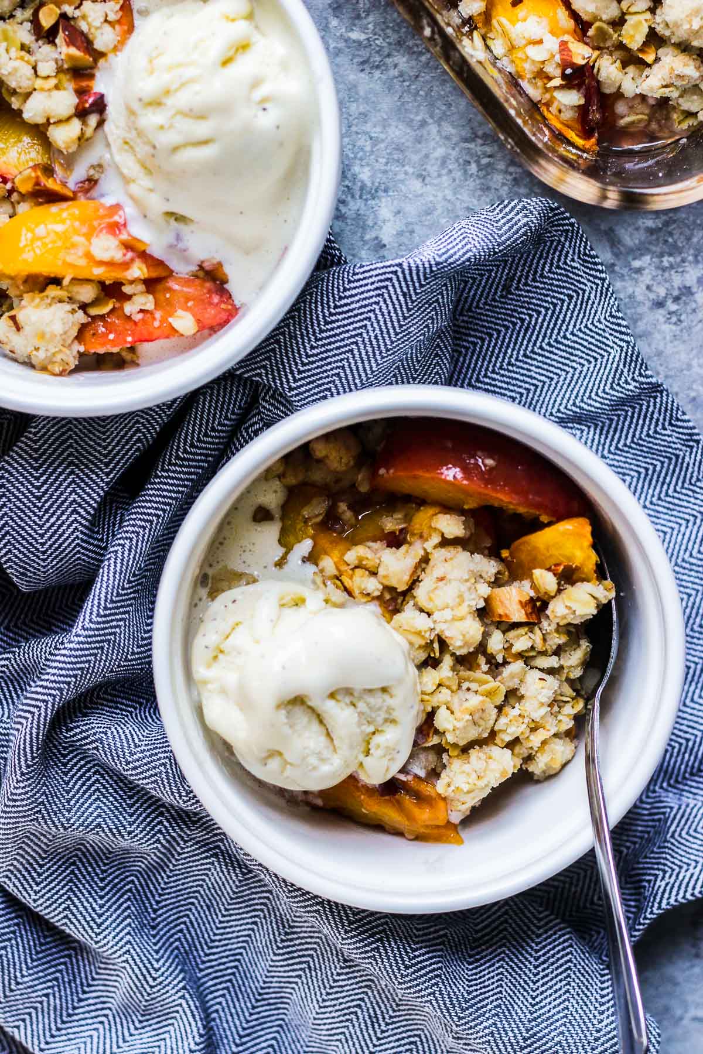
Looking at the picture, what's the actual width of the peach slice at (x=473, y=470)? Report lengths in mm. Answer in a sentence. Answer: Side to side, the width of the peach slice at (x=473, y=470) is about 19 mm.
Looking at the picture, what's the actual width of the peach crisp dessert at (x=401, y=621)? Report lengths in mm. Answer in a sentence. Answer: Side to side, the width of the peach crisp dessert at (x=401, y=621) is about 101 mm.
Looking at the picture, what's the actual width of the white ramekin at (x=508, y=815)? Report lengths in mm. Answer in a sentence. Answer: Side to side, the width of the white ramekin at (x=508, y=815) is about 123 mm.
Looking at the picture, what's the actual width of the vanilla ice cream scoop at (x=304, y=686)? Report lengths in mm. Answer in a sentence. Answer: Side to side, the width of the vanilla ice cream scoop at (x=304, y=686) is about 56 mm.
